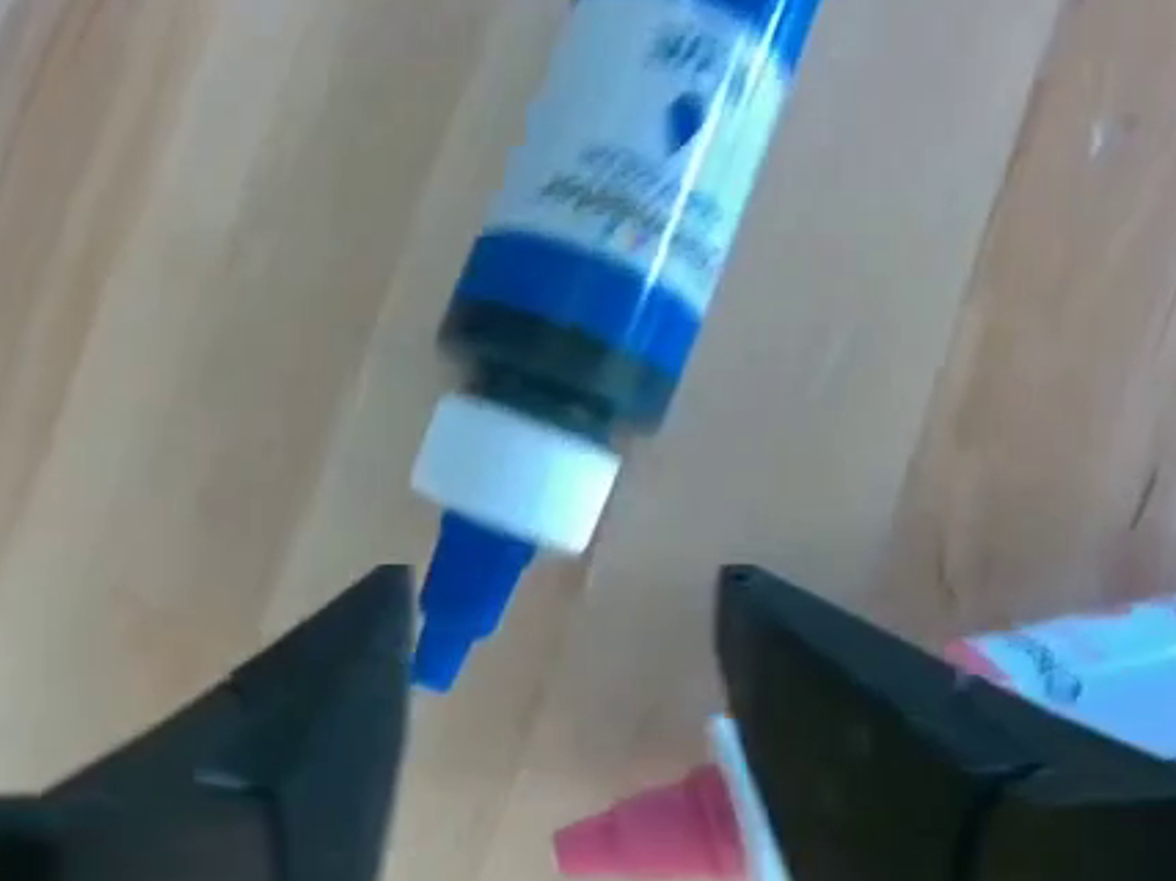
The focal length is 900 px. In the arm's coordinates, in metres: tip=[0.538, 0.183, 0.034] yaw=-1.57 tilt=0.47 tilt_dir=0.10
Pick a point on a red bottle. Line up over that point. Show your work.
Red bottle: at (1169, 670)
Spot straight below the gripper: (579, 605)
Error right in the picture ≈ 0.076 m
Error up in the picture ≈ -0.008 m
Picture right, in the arm's axes = (cos(yaw), sin(yaw)) = (cos(-1.57), sin(-1.57)) = (0.001, -1.000)
Picture up, in the arm's axes = (-sin(yaw), cos(yaw)) = (1.000, 0.001)
Move = error right · picture right + error up · picture up = 0.076 · (0.001, -1.000) + (-0.008) · (1.000, 0.001) = (-0.008, -0.076) m
New position = tip + move = (0.538, 0.183) + (-0.008, -0.076) = (0.530, 0.107) m
Length of the move = √((-0.008)² + (-0.076)²) = 0.076 m
Lined up already (within 0.02 m)? 0.076 ≥ 0.02, so no
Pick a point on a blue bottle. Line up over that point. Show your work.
Blue bottle: at (645, 158)
Spot straight below the gripper: (579, 605)
Error right in the picture ≈ 0.008 m
Error up in the picture ≈ 0.059 m
Picture right, in the arm's axes = (cos(yaw), sin(yaw)) = (cos(-1.57), sin(-1.57)) = (0.001, -1.000)
Picture up, in the arm's axes = (-sin(yaw), cos(yaw)) = (1.000, 0.001)
Move = error right · picture right + error up · picture up = 0.008 · (0.001, -1.000) + 0.059 · (1.000, 0.001) = (0.059, -0.008) m
New position = tip + move = (0.538, 0.183) + (0.059, -0.008) = (0.597, 0.175) m
Length of the move = √(0.059² + (-0.008)²) = 0.060 m
Lined up already (within 0.02 m)? 0.060 ≥ 0.02, so no
